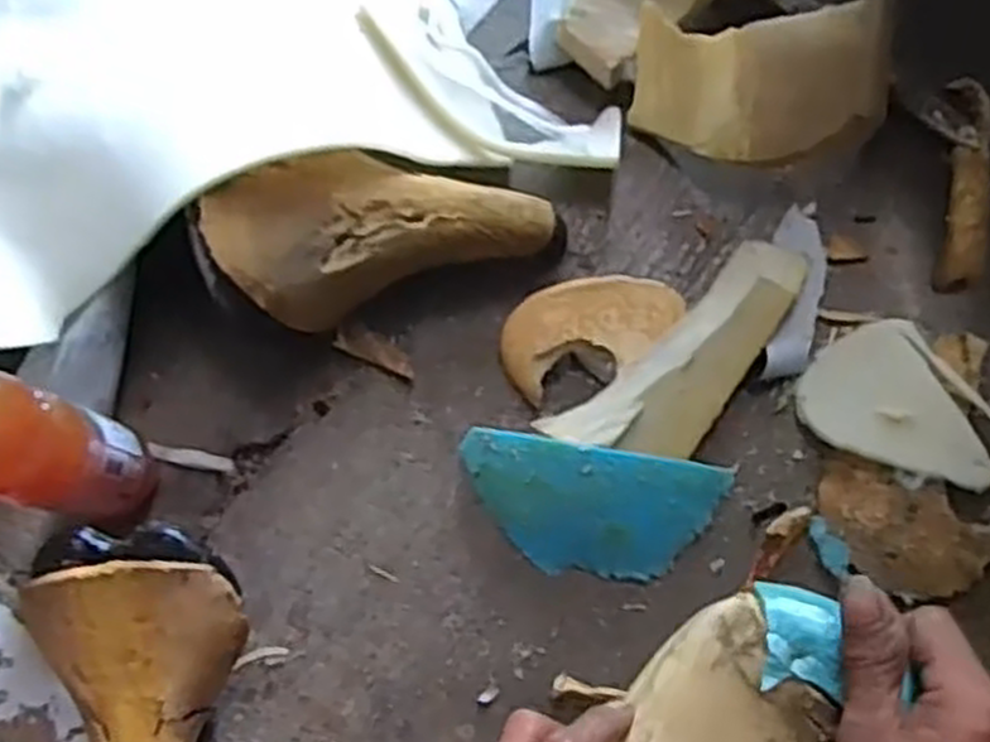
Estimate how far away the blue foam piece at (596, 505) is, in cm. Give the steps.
Opposite edges: (460, 446), (728, 495)
Physical size ≈ 17.8 cm
Size in the image = √((728 − 460)² + (495 − 446)²) = 272 px
Focal length ≈ 1000 px
Distance from the camera = focal length × physical size / size in the image = 1000 × 17.8 / 272 = 65.4 cm
